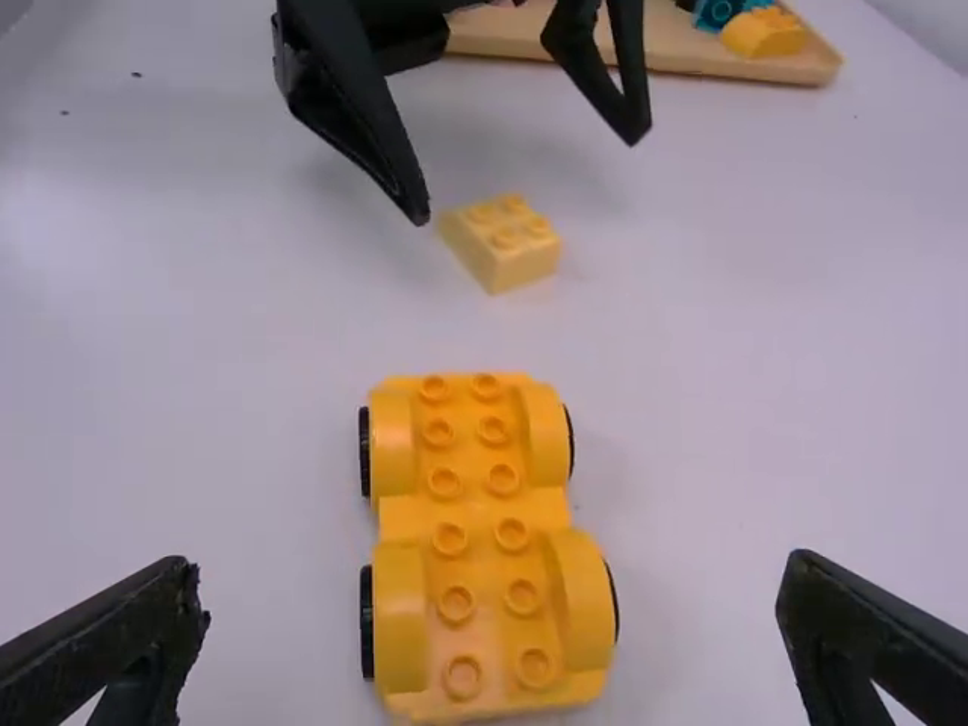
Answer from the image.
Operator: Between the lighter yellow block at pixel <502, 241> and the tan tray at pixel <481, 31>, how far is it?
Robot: 23.3 cm
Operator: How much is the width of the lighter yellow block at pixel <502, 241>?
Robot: 4.0 cm
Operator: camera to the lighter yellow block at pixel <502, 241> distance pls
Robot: 22.8 cm
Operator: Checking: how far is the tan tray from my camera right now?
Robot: 38.5 cm
